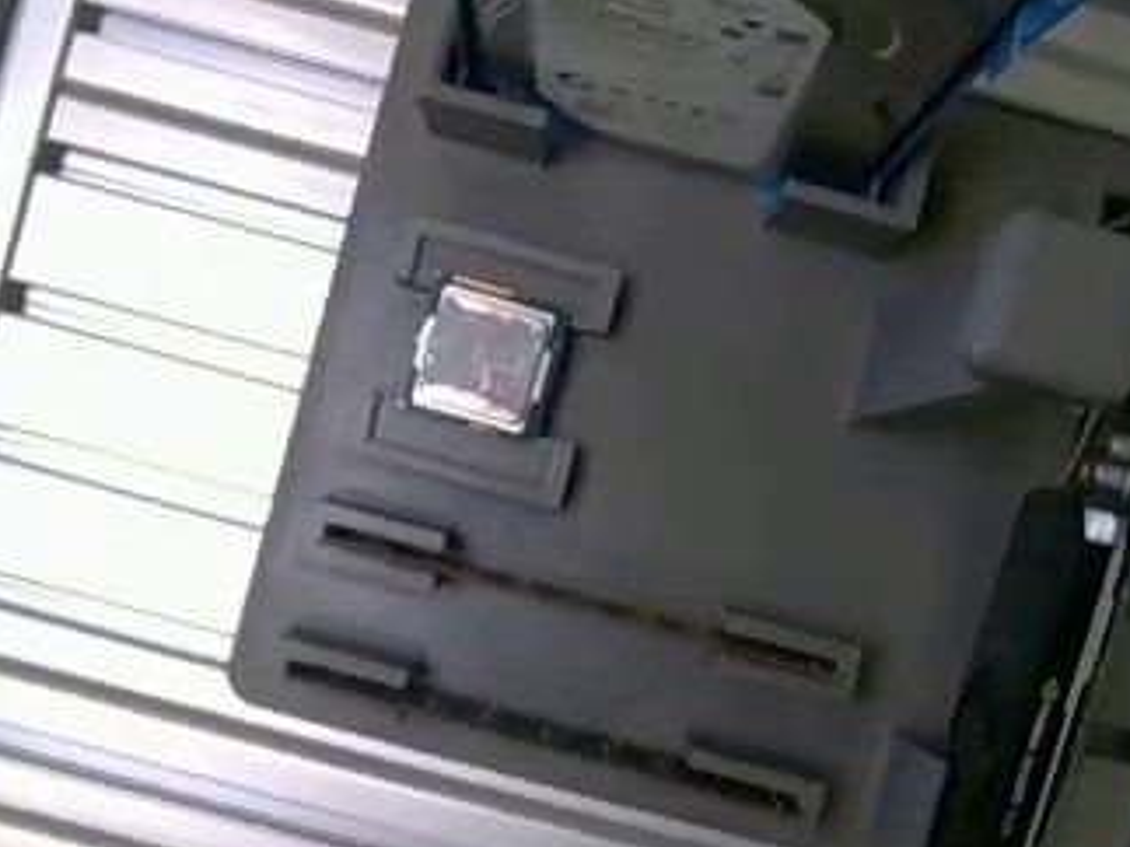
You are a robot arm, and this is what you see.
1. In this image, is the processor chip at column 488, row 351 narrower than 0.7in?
No.
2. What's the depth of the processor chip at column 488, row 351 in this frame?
35.9cm.
